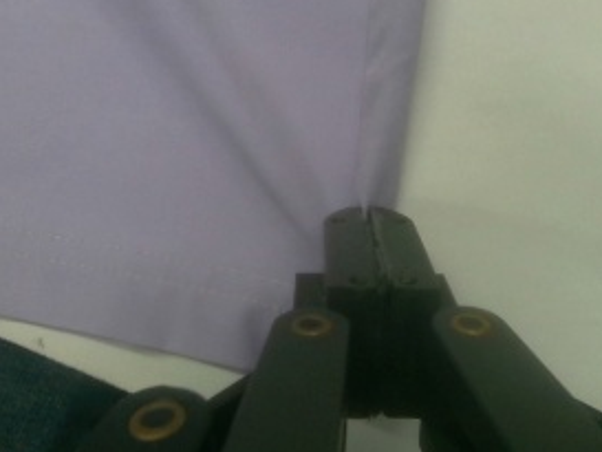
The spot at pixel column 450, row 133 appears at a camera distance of 0.13 metres.
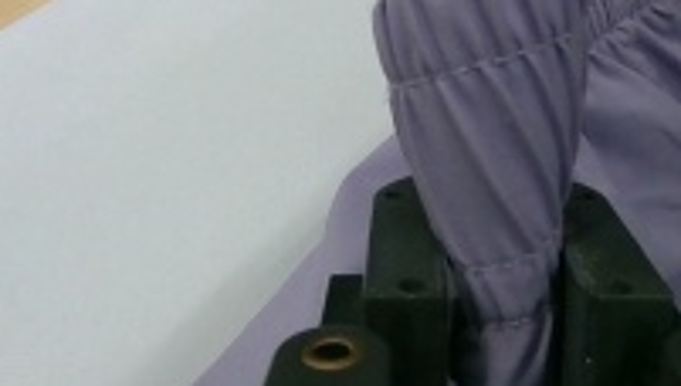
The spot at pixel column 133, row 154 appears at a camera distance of 0.30 metres.
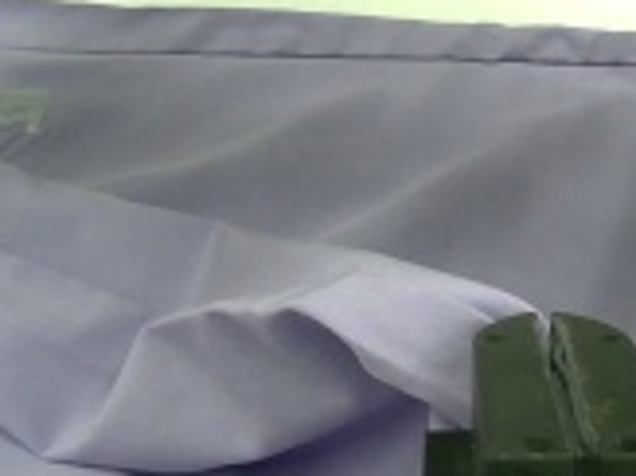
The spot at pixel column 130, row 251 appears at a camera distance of 0.21 metres.
